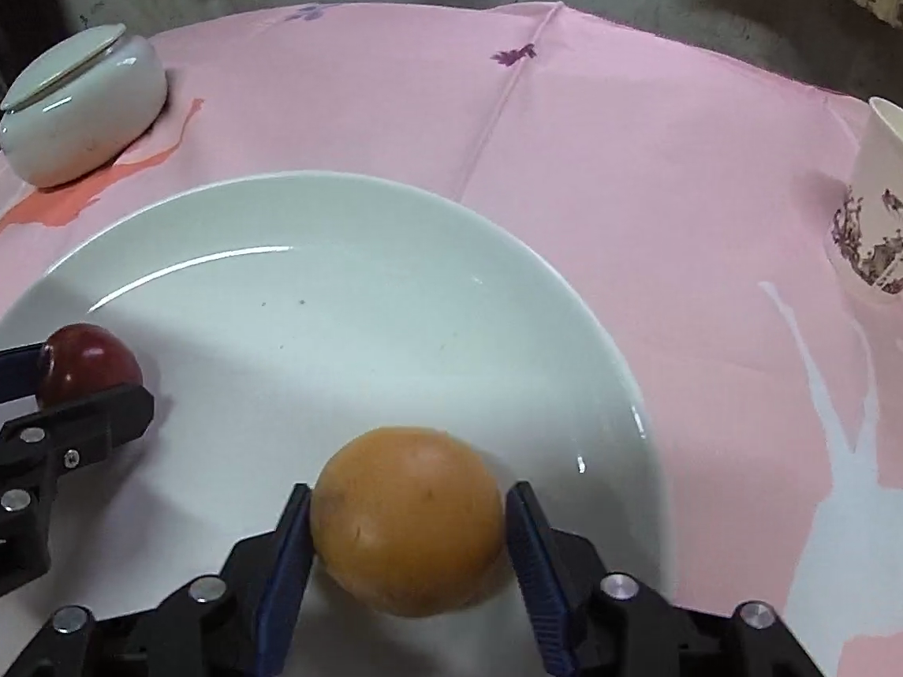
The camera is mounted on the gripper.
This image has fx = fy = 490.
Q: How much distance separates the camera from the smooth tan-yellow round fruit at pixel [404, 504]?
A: 3.9 in
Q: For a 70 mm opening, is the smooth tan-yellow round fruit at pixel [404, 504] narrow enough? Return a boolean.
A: True
